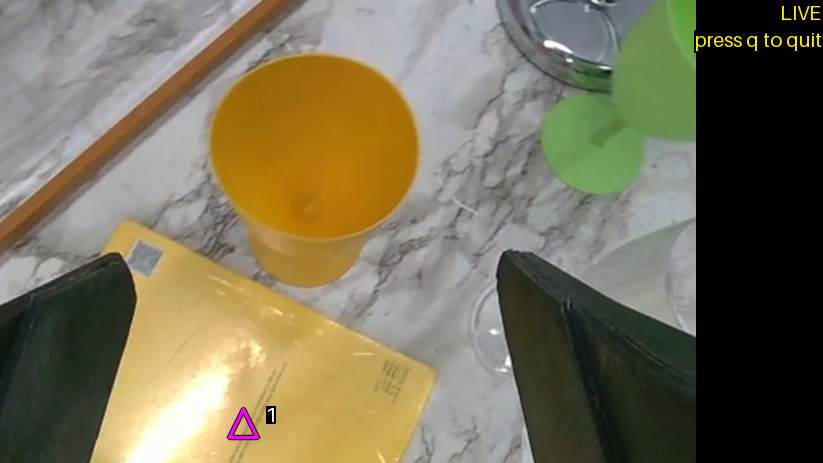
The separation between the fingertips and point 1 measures 9.9 in.
